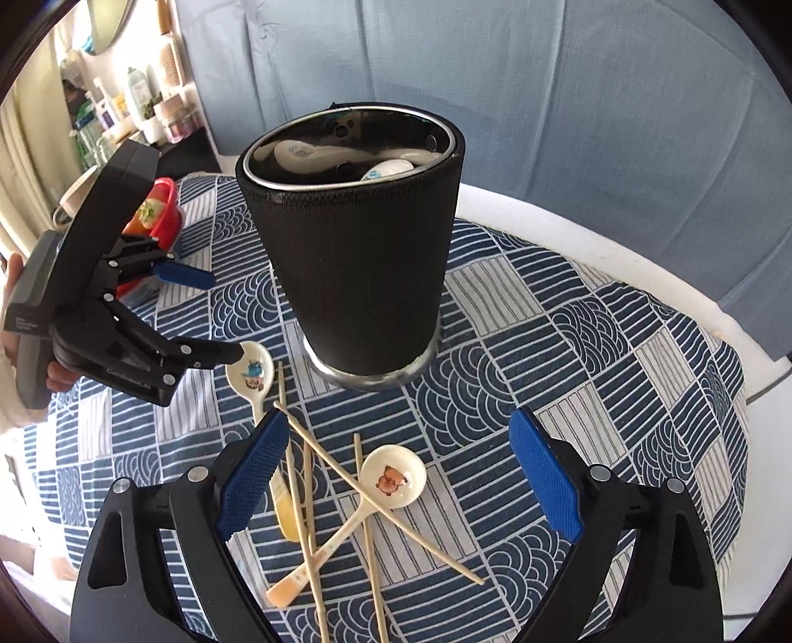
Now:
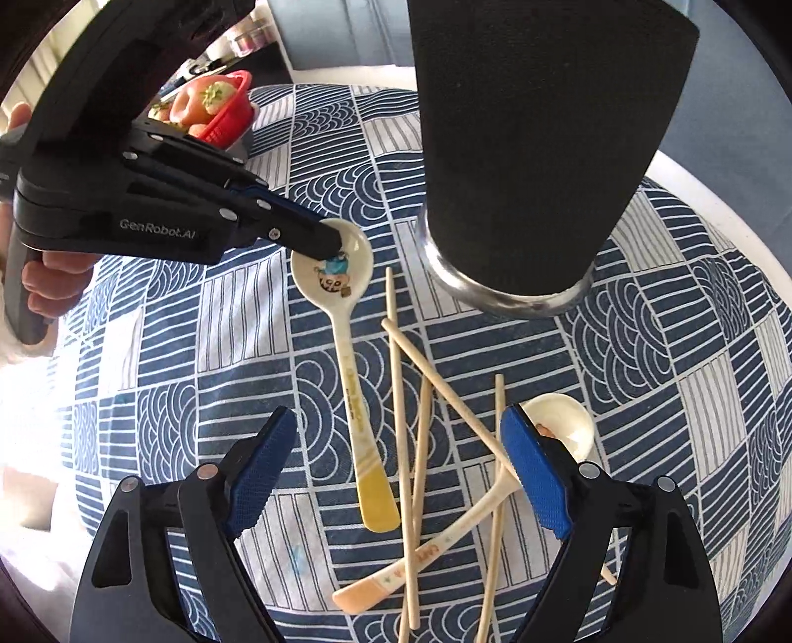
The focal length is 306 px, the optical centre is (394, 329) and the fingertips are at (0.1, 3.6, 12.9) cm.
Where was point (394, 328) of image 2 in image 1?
[283, 406]
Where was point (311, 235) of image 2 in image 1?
[219, 353]
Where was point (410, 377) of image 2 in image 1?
[296, 438]
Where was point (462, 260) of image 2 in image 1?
[328, 357]
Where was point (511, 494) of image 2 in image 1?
[372, 515]
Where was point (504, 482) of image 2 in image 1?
[364, 507]
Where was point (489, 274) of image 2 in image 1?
[348, 364]
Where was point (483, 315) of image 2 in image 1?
[346, 392]
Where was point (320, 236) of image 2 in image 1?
[226, 352]
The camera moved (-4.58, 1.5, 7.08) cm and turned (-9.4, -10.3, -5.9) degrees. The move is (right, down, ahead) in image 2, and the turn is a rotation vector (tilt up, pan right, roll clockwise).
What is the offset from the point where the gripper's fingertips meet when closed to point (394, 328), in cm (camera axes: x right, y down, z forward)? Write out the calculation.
Match in image 1: (283, 406)
Lens distortion: too large to triangulate
Depth by eye ~ 15.4 cm
Right of the camera = (x - centre x) * depth / focal length = (394 - 394) * 15.4 / 306 = 0.0 cm
Down from the camera = (y - centre y) * depth / focal length = (328 - 329) * 15.4 / 306 = -0.1 cm
From the fingertips = (right, down, depth) - fingertips = (0.0, -0.1, 15.4) - (0.1, 3.6, 12.9) = (-0.1, -3.7, 2.5) cm
Would closing now pinch that exact spot? no
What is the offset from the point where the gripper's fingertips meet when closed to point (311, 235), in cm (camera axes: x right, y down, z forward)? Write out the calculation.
Match in image 1: (219, 353)
Lens distortion: too large to triangulate
Depth by eye ~ 13.4 cm
Right of the camera ~ -3.9 cm
Down from the camera ~ -4.4 cm
From the fingertips = (right, down, depth) - fingertips = (-3.9, -4.4, 13.4) - (0.1, 3.6, 12.9) = (-4.0, -8.0, 0.5) cm
Would closing now pinch that exact spot? no
